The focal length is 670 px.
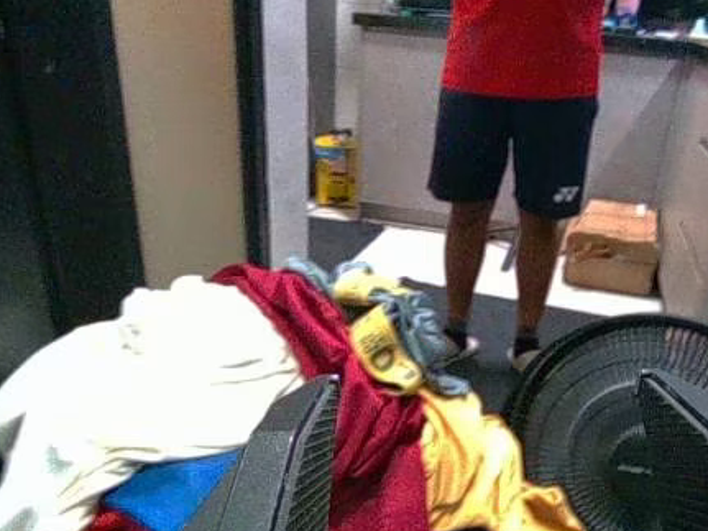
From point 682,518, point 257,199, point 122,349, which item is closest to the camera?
point 682,518

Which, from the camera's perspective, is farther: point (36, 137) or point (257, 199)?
point (257, 199)

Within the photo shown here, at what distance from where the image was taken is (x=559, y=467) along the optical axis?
2.396 ft

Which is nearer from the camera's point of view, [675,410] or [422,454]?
[675,410]

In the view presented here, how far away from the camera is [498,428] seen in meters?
0.56

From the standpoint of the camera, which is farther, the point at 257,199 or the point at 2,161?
the point at 257,199

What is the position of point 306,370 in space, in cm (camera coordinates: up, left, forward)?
(-8.0, 3.6, 50.9)

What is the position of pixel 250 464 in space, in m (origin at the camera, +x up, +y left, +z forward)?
(-0.025, 0.013, 0.084)

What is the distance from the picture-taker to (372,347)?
49.5cm

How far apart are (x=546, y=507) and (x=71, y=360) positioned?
388 millimetres

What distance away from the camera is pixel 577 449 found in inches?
28.48

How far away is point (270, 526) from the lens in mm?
75

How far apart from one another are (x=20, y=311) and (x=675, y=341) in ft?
2.06

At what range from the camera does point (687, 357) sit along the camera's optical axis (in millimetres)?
686

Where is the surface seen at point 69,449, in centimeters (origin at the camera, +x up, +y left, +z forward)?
(-11.2, 17.1, 41.9)

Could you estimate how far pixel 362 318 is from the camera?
0.54m

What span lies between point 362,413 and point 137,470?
0.14 metres

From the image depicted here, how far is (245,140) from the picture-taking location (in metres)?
1.38

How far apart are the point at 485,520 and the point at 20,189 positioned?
449 mm

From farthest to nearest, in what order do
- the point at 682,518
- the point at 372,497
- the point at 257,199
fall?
1. the point at 257,199
2. the point at 372,497
3. the point at 682,518

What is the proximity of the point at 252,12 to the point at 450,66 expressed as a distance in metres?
0.44

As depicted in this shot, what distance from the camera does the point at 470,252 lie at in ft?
5.39
